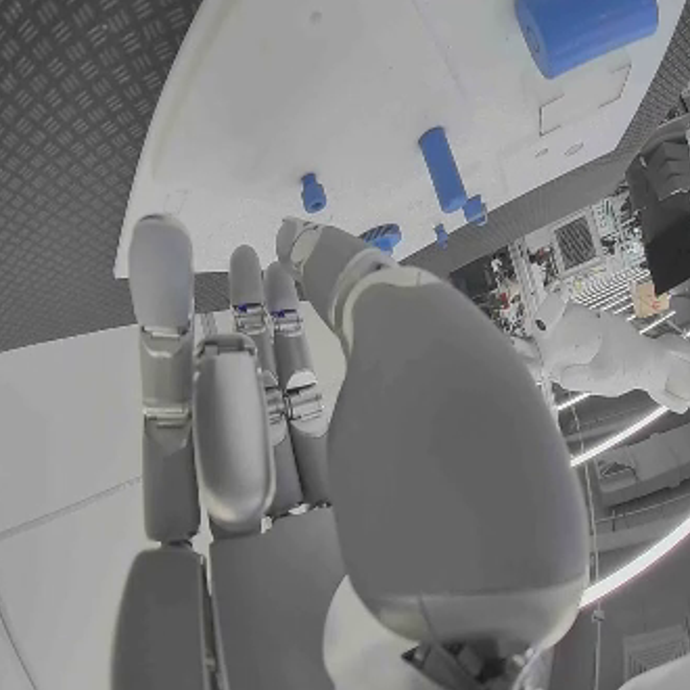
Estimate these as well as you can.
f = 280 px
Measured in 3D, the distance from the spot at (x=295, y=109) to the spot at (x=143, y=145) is 7.7 cm.
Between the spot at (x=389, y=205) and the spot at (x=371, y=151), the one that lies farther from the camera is the spot at (x=389, y=205).
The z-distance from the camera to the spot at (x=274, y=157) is 12.5 cm.
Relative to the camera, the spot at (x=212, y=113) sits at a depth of 8.8 cm.
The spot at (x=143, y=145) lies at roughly 10.3 cm from the camera.
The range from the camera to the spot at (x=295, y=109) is 10.2 cm.
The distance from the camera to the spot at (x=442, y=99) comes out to 11.8 cm.
